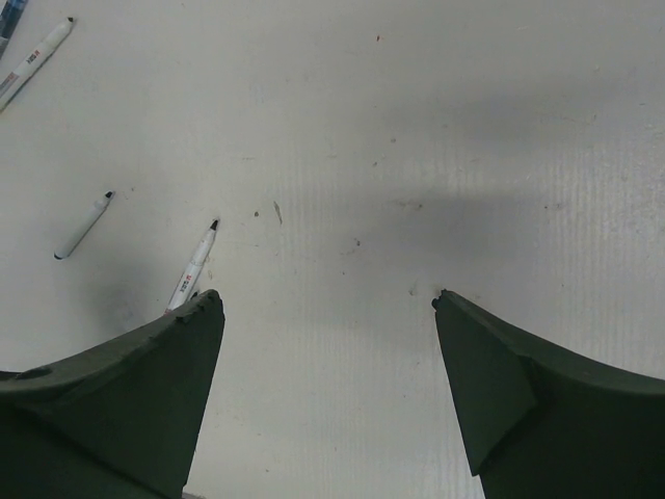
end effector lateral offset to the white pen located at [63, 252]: Left 22.4 cm.
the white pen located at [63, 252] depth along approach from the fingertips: 13.1 cm.
